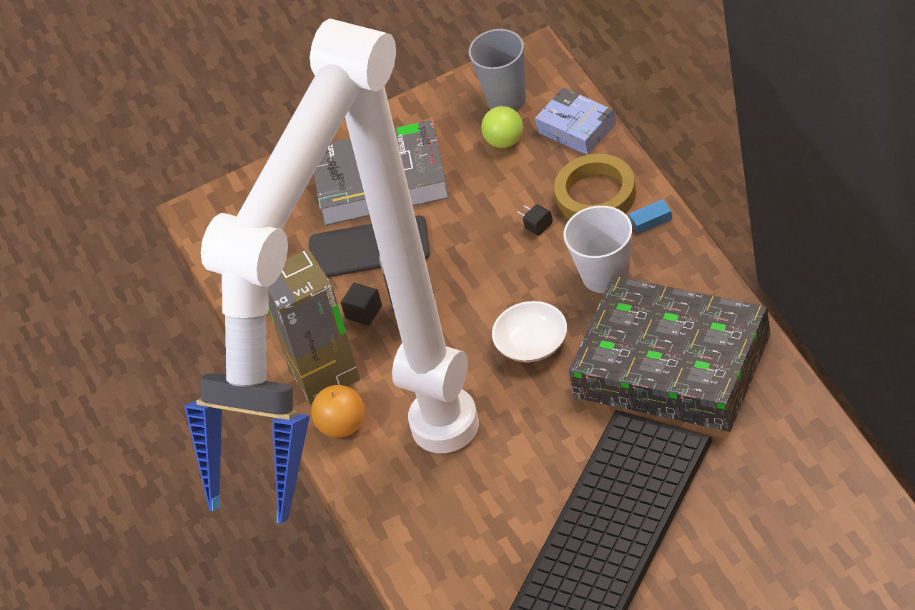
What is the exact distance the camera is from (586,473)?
360.3 centimetres

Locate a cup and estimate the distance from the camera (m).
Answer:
(500, 67), 3.947 m

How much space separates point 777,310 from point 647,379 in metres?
1.13

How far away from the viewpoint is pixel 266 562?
14.965 feet

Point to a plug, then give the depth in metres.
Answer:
[537, 219], 3.862 metres

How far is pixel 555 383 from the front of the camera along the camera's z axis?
12.200 ft

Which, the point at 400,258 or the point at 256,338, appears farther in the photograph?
the point at 400,258

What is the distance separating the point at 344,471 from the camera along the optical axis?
12.080 feet

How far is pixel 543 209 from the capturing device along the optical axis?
3872mm

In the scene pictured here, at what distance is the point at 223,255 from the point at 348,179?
0.80m

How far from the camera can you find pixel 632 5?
521.4cm

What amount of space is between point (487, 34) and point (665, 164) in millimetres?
1021

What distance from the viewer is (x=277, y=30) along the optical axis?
531.7 centimetres

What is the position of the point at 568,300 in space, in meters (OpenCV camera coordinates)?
(0.144, -0.006, 3.802)

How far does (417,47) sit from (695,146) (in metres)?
0.57

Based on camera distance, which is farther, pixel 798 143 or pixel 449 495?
pixel 798 143

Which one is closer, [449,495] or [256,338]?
[256,338]

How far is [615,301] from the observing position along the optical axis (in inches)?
146.23

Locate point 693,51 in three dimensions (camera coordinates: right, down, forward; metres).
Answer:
(0.411, -0.444, 5.119)
